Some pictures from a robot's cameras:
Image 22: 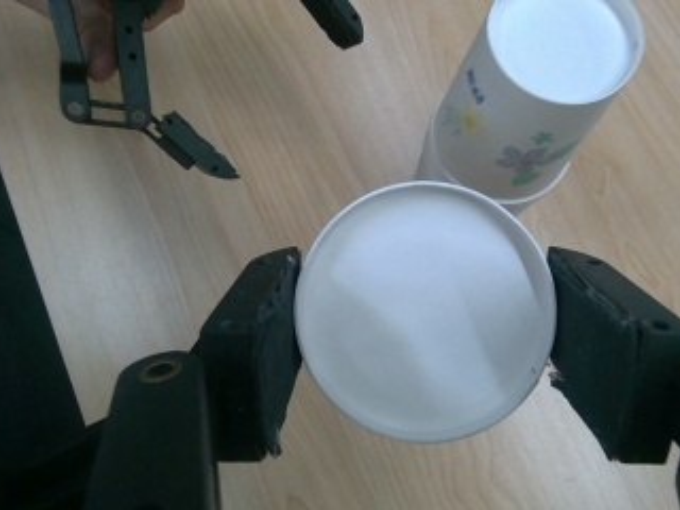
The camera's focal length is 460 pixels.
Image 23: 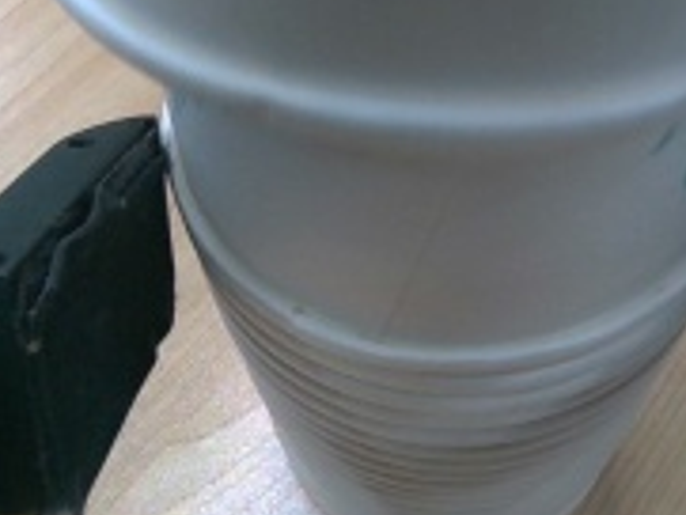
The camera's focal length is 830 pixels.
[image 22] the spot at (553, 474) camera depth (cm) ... 28.5
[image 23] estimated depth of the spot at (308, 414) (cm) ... 9.6
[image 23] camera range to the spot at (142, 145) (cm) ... 9.5
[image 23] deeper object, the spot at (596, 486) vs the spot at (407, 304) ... spot at (596, 486)
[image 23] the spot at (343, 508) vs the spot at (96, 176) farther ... spot at (343, 508)
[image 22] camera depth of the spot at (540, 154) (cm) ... 17.6
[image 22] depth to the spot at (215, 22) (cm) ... 36.1
